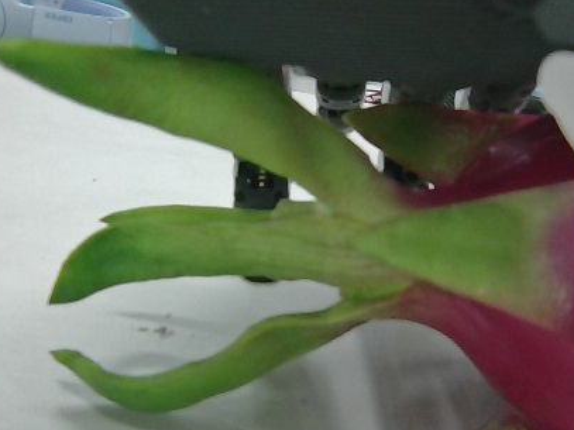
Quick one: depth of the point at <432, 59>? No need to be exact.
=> 94 mm.
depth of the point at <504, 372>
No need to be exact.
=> 127 mm.
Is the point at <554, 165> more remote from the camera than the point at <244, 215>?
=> No.
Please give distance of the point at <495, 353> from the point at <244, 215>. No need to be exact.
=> 60 mm.
